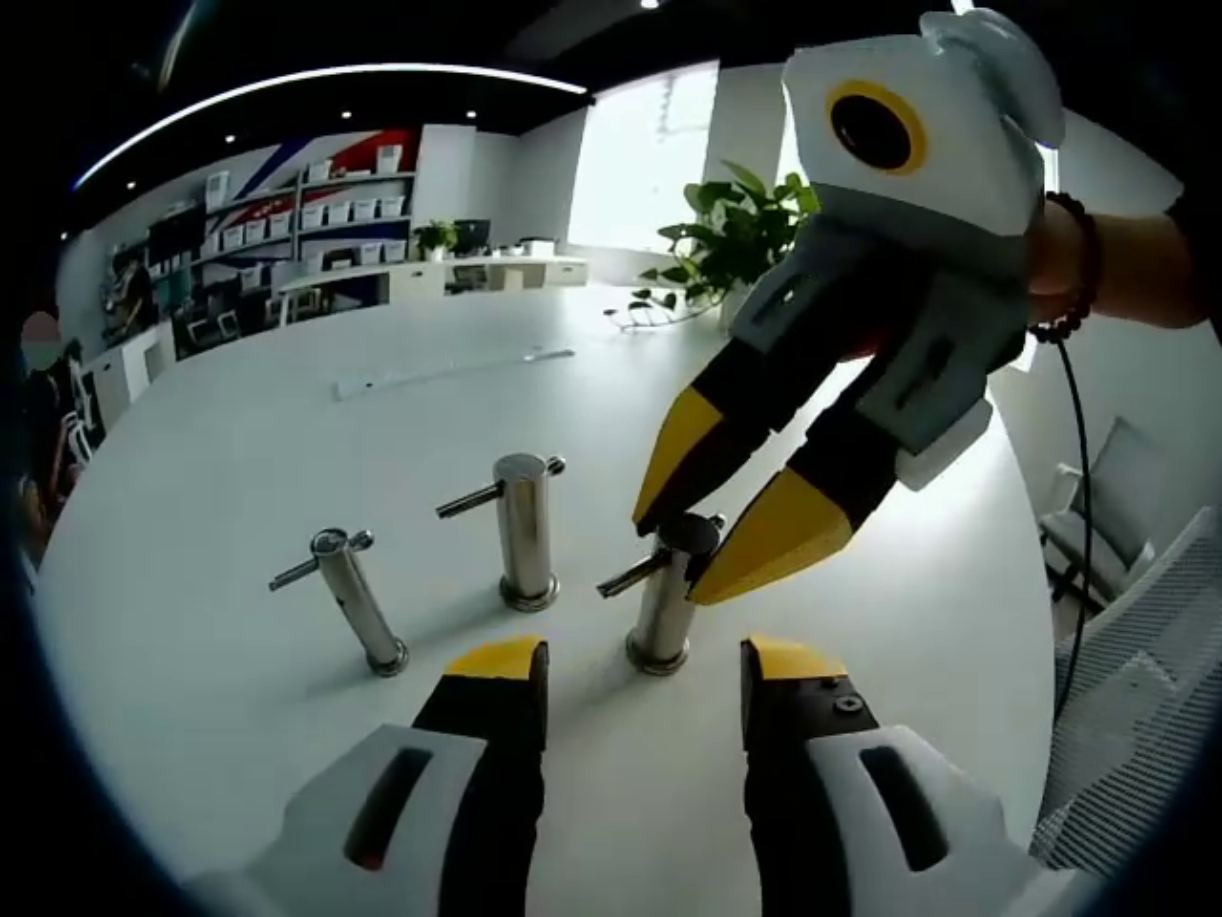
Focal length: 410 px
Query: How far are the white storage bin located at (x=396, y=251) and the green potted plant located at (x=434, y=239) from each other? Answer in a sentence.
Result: The direct distance between the white storage bin located at (x=396, y=251) and the green potted plant located at (x=434, y=239) works out to 193.1 centimeters.
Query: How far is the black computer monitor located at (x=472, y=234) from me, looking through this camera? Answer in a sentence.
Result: The camera depth at the black computer monitor located at (x=472, y=234) is 298.8 centimeters.
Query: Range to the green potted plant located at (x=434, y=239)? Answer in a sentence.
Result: By my estimate, the green potted plant located at (x=434, y=239) is 250.9 centimeters from the camera.
